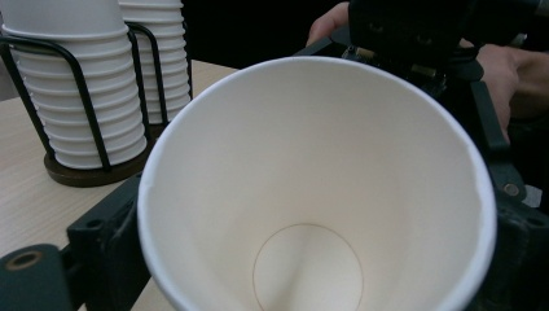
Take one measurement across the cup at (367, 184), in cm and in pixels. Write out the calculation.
Real size ~ 7.6 cm
Opposite edges: (141, 184), (490, 184)
Size in the image = 490 - 141 = 349 px
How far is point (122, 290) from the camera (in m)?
0.064
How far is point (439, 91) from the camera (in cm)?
12.2
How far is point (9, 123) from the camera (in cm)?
35.4
